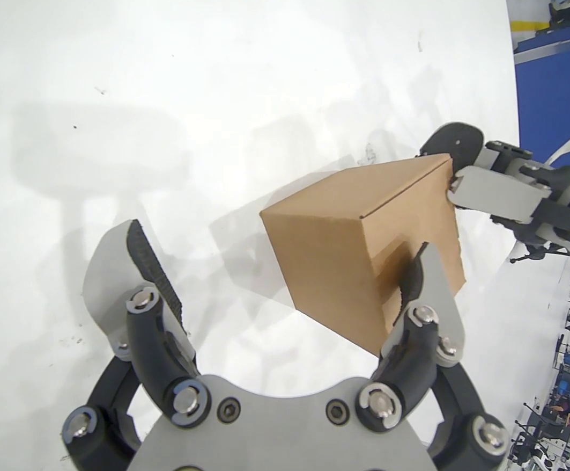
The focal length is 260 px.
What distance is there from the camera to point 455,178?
0.439 ft

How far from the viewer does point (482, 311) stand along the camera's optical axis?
7.782 ft

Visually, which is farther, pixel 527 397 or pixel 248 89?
pixel 527 397

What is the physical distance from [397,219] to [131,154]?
0.128 metres

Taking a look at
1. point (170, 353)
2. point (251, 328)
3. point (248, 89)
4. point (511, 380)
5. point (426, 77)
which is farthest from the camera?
point (511, 380)

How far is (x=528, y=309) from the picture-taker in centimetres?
334.2

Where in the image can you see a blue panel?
(558, 103)

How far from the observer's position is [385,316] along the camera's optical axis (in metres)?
0.114

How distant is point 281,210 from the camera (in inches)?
5.79

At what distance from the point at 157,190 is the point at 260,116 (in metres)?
0.076

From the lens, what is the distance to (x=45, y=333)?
108 mm

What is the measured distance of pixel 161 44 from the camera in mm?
120

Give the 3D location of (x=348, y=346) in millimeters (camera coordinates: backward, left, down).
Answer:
(-231, -57, 99)

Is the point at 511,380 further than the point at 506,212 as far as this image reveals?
Yes

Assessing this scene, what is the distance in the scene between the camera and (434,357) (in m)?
0.075

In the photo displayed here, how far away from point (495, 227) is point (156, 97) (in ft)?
1.620

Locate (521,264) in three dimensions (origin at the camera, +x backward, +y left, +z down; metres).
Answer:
(-2.846, -2.716, 0.332)
